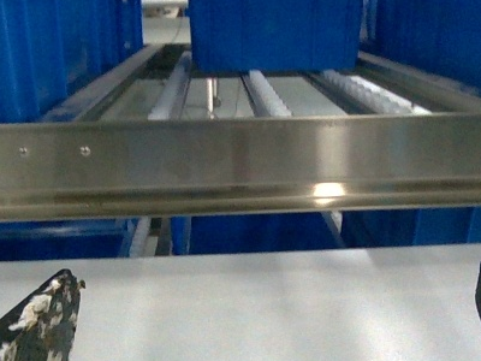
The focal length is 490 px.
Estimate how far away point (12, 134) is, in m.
0.439
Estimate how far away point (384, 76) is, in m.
0.850
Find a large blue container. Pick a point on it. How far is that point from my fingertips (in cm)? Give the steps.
Where the fingertips would meet: pixel (283, 282), depth: about 10.0 cm
Large blue container: pixel (244, 25), depth: about 91.6 cm
Forward = object depth - fingertip depth = 91.6 - 10.0 = 81.6 cm
Right of the fingertips: about -0.2 cm
Down from the fingertips: about -29.9 cm
Straight-line distance = sqrt(forward^2 + right^2 + down^2) = sqrt(81.6^2 + (-0.2)^2 + (-29.9)^2) = 86.9 cm
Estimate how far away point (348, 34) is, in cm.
94.2
